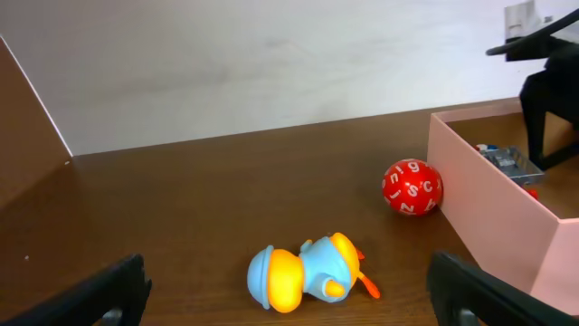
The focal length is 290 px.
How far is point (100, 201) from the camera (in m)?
0.488
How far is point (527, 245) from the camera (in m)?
0.199
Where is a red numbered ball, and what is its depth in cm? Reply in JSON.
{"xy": [411, 182], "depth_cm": 31.8}
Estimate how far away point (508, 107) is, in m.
0.327
